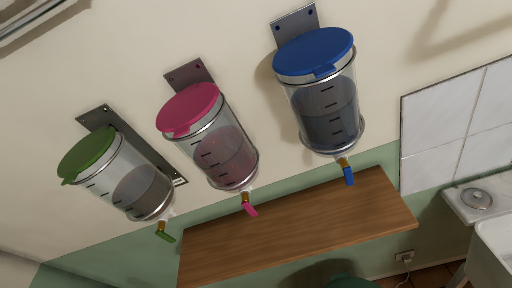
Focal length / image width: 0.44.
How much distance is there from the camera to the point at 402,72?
0.436m

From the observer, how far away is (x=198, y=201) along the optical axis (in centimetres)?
64.1

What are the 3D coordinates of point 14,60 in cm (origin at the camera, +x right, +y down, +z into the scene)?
(-36.0, -12.4, 35.0)

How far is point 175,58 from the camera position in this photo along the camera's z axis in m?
0.374

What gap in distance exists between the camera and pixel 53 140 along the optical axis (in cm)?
45.5

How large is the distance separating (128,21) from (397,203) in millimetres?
622

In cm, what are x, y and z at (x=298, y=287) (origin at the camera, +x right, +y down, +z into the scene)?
(23.0, 77.7, 127.2)

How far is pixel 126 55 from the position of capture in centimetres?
36.3

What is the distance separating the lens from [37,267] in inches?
30.13

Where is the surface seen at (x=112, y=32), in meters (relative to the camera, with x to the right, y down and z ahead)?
(-0.207, -0.161, 0.339)

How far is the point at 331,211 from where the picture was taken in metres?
0.581

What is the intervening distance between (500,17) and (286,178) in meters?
0.494

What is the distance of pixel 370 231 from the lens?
0.517 meters

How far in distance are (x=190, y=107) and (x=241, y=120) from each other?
153mm

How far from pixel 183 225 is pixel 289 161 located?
393 millimetres

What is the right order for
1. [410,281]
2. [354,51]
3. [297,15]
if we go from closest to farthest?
[354,51], [297,15], [410,281]

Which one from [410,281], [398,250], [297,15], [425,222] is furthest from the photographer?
[410,281]

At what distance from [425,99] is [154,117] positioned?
0.538 metres

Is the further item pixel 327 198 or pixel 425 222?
pixel 425 222

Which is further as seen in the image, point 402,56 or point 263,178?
point 263,178

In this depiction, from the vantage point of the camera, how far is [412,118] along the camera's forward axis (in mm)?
508

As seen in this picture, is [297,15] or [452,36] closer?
[297,15]

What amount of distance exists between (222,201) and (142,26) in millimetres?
460
